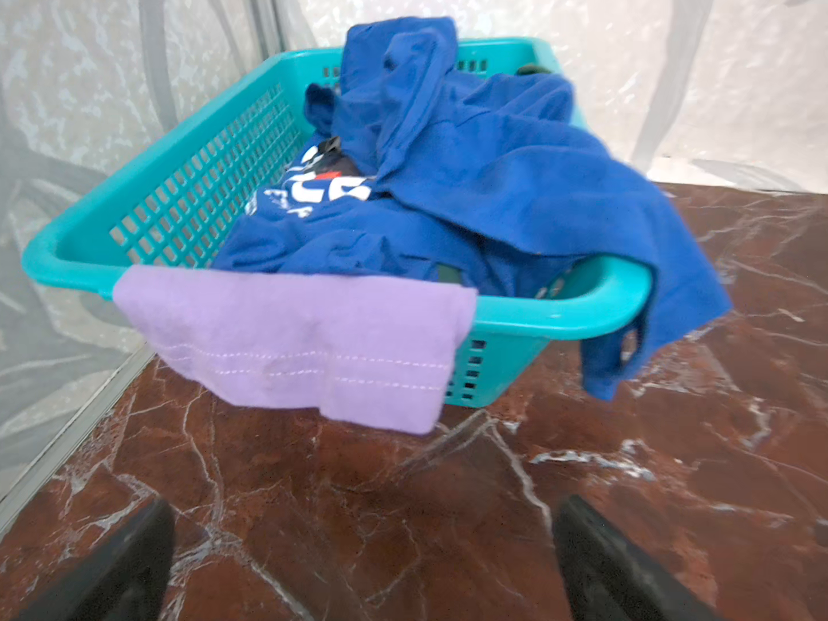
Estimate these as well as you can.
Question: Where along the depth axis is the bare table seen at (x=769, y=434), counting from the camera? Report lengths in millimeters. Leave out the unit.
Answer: 193

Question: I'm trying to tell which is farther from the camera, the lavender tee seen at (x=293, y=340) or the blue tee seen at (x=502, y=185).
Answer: blue tee

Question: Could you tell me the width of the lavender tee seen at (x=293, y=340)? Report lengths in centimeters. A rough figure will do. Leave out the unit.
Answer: 5

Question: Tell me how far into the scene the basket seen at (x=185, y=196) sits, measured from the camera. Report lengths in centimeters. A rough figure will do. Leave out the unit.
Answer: 26

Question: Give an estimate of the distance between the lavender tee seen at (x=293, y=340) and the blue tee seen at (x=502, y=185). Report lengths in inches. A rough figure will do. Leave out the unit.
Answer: 5

